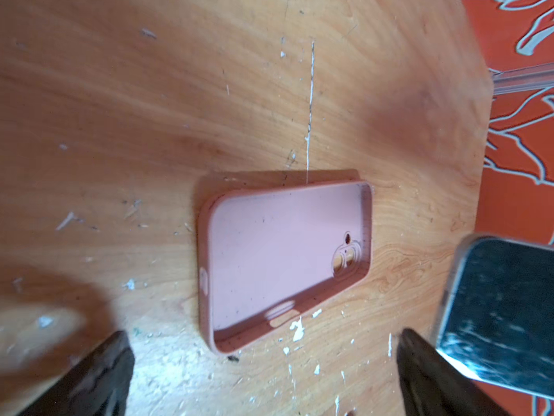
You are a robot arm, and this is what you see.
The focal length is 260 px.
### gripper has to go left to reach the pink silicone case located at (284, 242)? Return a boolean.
false

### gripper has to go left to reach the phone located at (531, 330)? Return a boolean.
false

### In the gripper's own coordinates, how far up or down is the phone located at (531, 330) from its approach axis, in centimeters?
You'd move 2 centimeters down.

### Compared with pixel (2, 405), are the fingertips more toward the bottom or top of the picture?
The fingertips are closer to the top edge than pixel (2, 405).

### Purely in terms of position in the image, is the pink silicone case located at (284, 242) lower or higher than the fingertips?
In the image, the pink silicone case located at (284, 242) appears higher than the fingertips.

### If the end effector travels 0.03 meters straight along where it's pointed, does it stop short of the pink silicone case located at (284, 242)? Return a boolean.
true

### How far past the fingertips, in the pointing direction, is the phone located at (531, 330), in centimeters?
2 centimeters or so.

